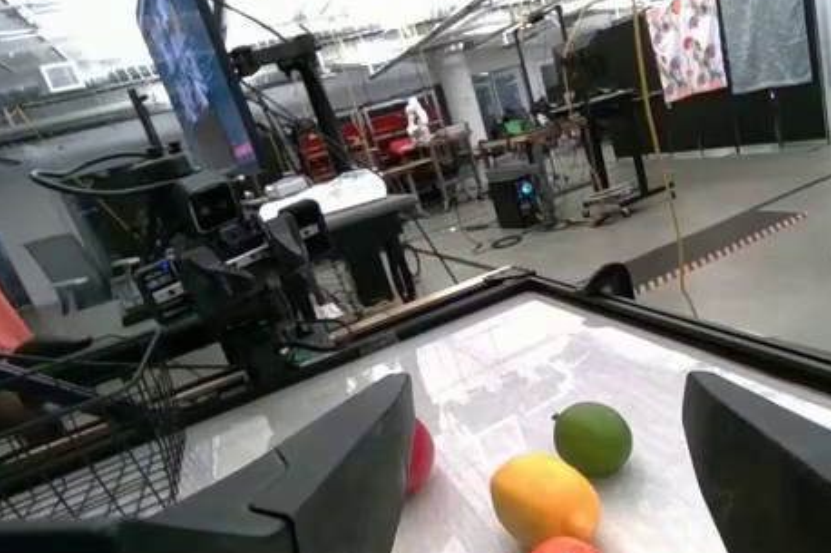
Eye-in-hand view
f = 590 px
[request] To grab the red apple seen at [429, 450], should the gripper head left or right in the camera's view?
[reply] left
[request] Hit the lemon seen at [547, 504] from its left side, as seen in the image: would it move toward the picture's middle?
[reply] no
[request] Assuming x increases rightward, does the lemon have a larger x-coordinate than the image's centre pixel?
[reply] yes
